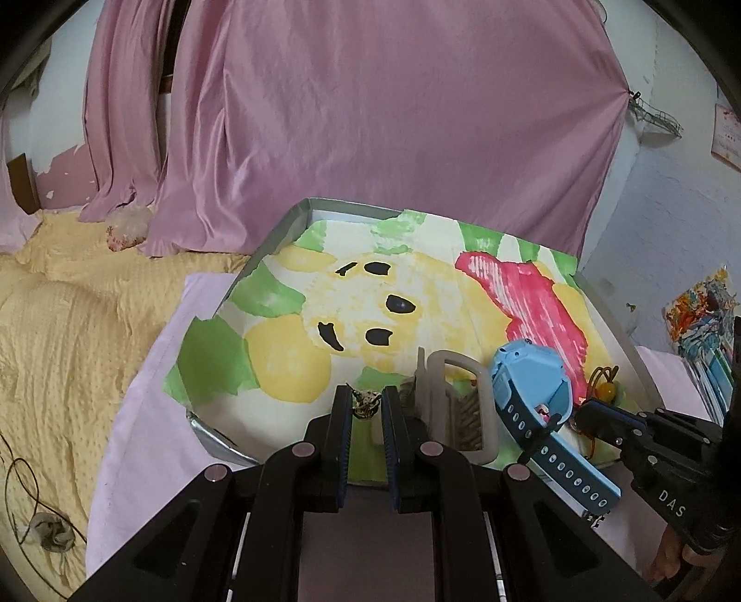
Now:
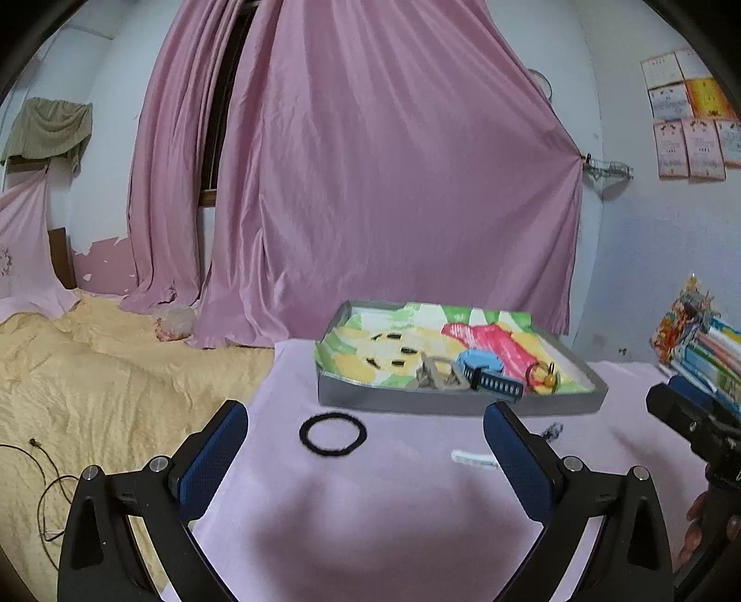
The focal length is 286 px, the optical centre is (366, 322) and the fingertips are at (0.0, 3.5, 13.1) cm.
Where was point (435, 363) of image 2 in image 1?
[445, 366]
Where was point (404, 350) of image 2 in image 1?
[393, 302]
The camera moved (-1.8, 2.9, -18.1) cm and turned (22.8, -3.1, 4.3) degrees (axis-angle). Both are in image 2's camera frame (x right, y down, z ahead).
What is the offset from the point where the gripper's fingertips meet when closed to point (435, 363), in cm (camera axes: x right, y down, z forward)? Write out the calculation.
In image 1: (445, 366)
Lens distortion: small
With the camera's turn undone = (445, 366) rotated by (-22.8, 3.1, -4.3) degrees = (484, 491)
Disparity in y = 491 - 363 = 128 px
Pixels from centre = 491 - 322 = 169 px
Depth = (focal length * move down - pixels from centre * move ahead) / disparity = (286 * 2.9 - 169 * (-18.1)) / 128 = (829.4 - (-3058.9)) / 128 = 3888.3 / 128 = 30.4 cm
Right of the camera ≈ 7.6 cm
Down from the camera ≈ 4.4 cm
Offset = (right, down, depth) - fingertips = (7.6, 4.4, 30.4) - (0.0, 3.5, 13.1) = (7.6, 0.9, 17.3) cm
Would the fingertips close on that exact spot? no
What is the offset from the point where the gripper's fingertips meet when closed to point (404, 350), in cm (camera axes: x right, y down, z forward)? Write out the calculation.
In image 1: (393, 302)
Lens distortion: small
With the camera's turn undone = (393, 302) rotated by (-22.8, 3.1, -4.3) degrees = (414, 417)
Disparity in y = 417 - 350 = 67 px
Pixels from centre = 417 - 322 = 95 px
Depth = (focal length * move down - pixels from centre * move ahead) / disparity = (286 * 2.9 - 95 * (-18.1)) / 67 = (829.4 - (-1719.5)) / 67 = 2548.9 / 67 = 38.0 cm
Right of the camera = (x - centre x) * depth / focal length = (404 - 366) * 38.0 / 286 = 5.0 cm
Down from the camera = (y - centre y) * depth / focal length = (350 - 322) * 38.0 / 286 = 3.7 cm
Offset = (right, down, depth) - fingertips = (5.0, 3.7, 38.0) - (0.0, 3.5, 13.1) = (5.0, 0.2, 24.9) cm
Would the fingertips close on that exact spot? no
